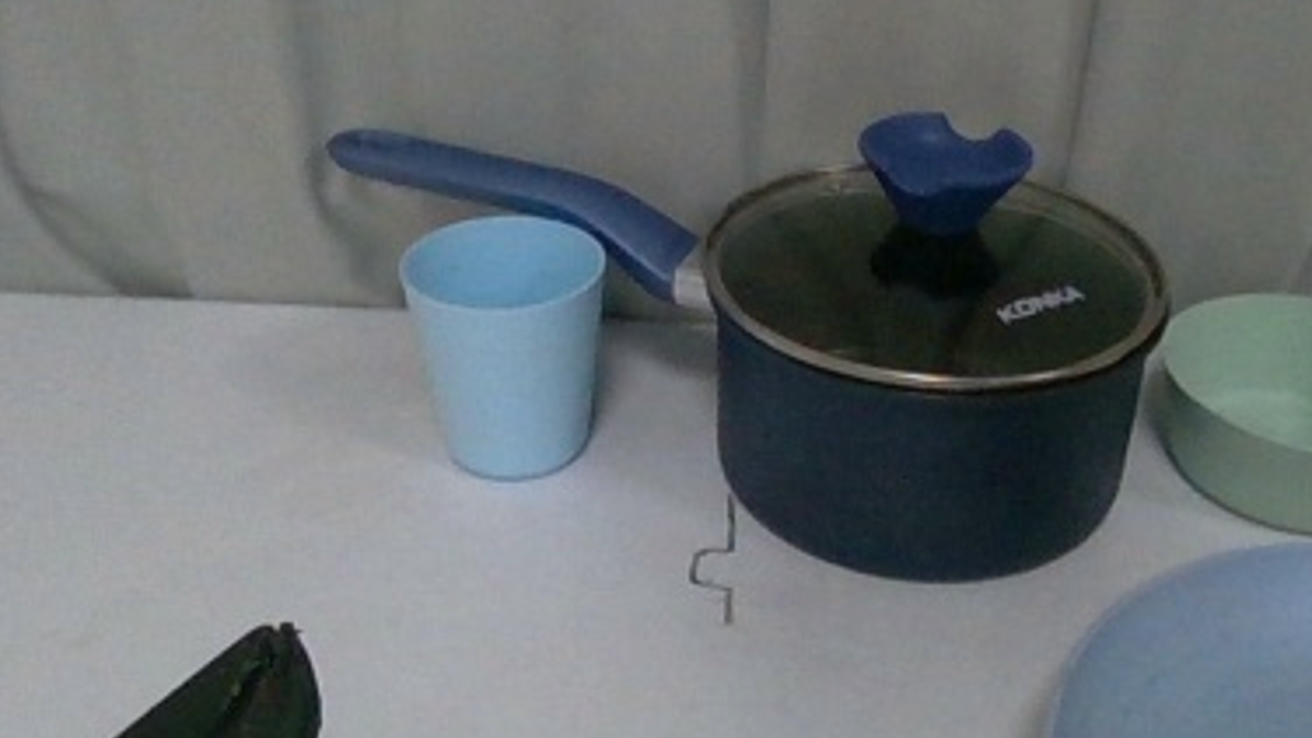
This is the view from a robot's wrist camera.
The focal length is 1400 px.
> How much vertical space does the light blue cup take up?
Around 8.6 cm.
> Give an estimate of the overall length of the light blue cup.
Around 10.2 cm.
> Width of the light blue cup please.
Around 6.5 cm.
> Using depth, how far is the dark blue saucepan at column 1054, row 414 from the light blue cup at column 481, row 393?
Around 20.8 cm.
